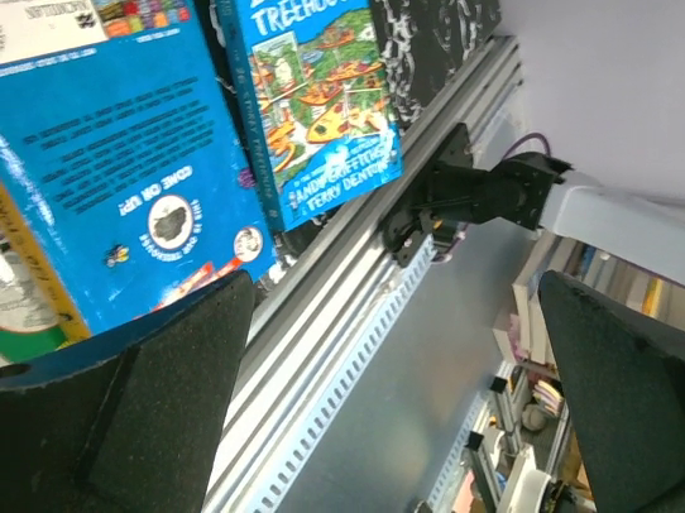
From the fingertips, the distance to the blue back cover at (124, 172) comes to 171 mm.
